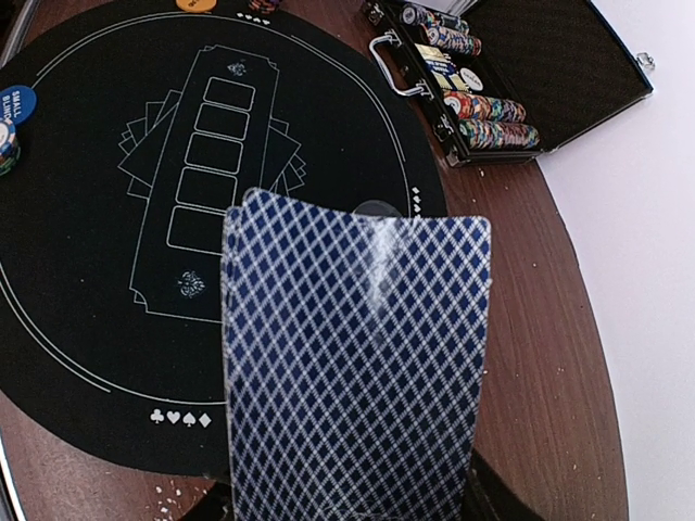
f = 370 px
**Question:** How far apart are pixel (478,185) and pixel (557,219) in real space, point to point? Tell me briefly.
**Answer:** Measured in 3D, the distance from pixel (478,185) to pixel (557,219) is 18.6 cm.

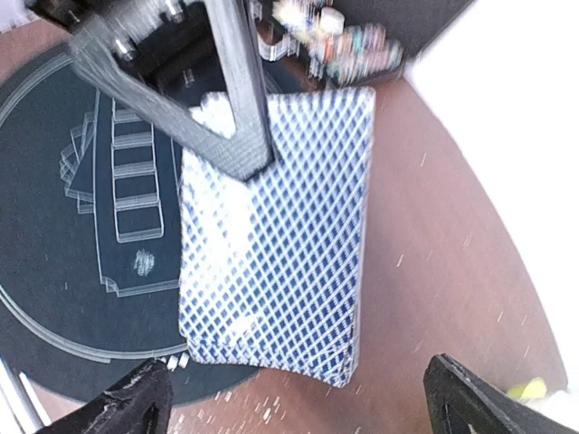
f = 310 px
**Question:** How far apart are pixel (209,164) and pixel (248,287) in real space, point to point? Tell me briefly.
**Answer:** Measured in 3D, the distance from pixel (209,164) to pixel (248,287) is 4.2 cm.

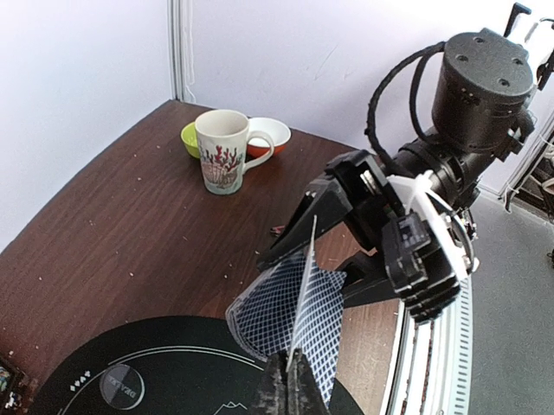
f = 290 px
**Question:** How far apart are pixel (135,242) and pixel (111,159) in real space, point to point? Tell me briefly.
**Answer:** Measured in 3D, the distance from pixel (135,242) to pixel (111,159) is 26.0 cm.

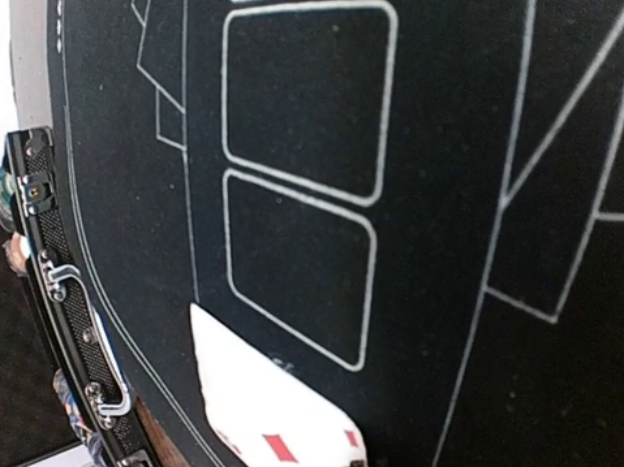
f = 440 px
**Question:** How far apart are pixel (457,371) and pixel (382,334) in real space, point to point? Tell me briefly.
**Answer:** Measured in 3D, the distance from pixel (457,371) to pixel (382,334) is 1.6 cm.

